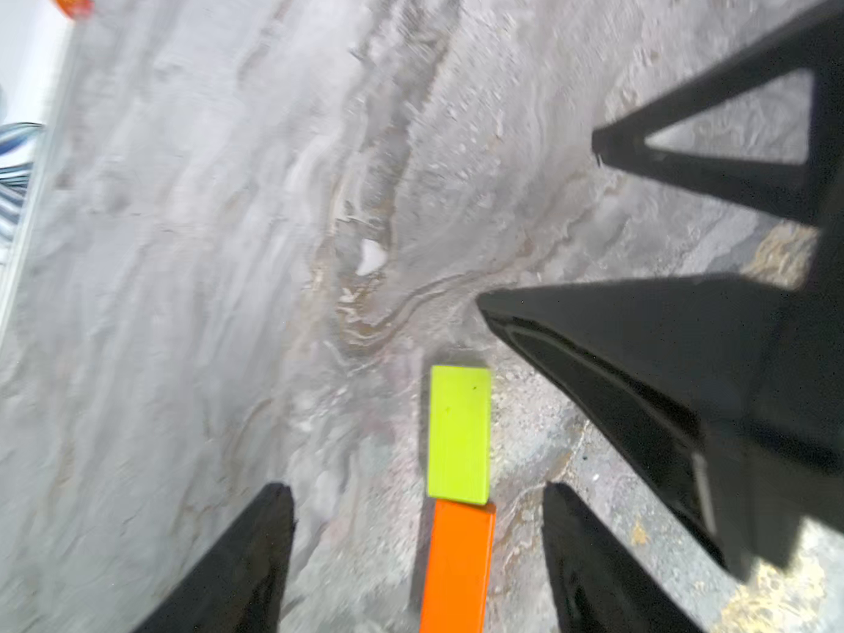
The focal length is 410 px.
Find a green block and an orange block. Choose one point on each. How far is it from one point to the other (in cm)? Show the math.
Green block: pixel (459, 435), depth ≈ 20.0 cm
Orange block: pixel (456, 578), depth ≈ 19.3 cm
Gap across the image ≈ 6.1 cm
Depth gap = 20.0 - 19.3 = 0.7 cm
Straight-line distance = √(gap across the image² + depth gap²) = √(6.1² + 0.7²) = 6.1 cm
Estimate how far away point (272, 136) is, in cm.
27.5
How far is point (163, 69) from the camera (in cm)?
31.1
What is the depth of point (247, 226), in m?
0.27
